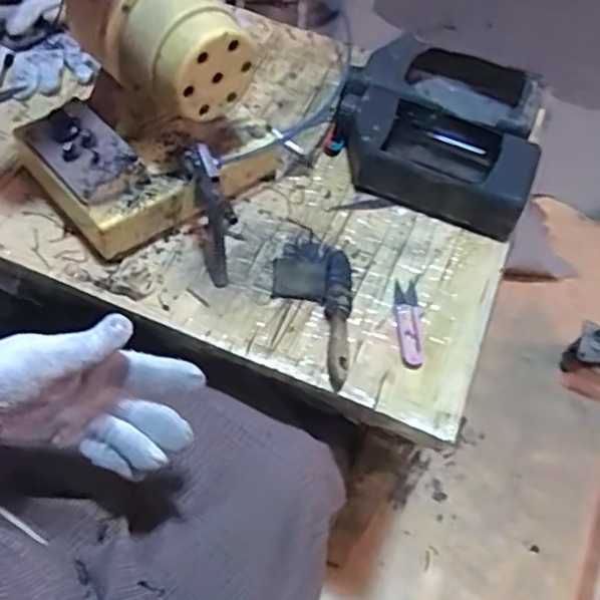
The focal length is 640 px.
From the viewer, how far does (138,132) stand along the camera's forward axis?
63.8 cm

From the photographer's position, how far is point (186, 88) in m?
0.535

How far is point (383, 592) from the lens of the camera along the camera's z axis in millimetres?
932

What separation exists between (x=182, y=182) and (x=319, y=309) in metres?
0.180

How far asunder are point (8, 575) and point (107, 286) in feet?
0.914

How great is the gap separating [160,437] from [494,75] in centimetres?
58.2

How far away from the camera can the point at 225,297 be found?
61.0 cm

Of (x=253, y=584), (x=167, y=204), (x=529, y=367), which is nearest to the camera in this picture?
(x=253, y=584)

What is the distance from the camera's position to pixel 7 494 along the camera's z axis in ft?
1.610

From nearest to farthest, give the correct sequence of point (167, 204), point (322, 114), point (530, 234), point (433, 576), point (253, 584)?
1. point (253, 584)
2. point (167, 204)
3. point (322, 114)
4. point (433, 576)
5. point (530, 234)

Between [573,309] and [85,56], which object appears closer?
[85,56]

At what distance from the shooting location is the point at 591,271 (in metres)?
1.307

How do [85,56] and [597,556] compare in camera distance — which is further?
[597,556]

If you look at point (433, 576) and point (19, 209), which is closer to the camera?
point (19, 209)

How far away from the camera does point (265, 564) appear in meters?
0.511

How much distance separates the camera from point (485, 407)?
1.135 meters

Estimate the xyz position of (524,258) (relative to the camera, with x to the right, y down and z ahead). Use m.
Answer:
(0.457, -0.085, 1.297)

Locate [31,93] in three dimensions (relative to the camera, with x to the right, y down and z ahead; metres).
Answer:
(-0.314, -0.241, 0.745)

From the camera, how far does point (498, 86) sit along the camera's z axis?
2.512 ft

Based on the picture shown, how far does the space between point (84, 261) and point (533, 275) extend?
94.7cm

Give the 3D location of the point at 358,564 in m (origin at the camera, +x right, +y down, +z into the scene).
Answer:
(0.088, 0.396, 0.954)

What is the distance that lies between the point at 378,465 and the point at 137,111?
434mm

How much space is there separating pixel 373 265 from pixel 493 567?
58.3 cm
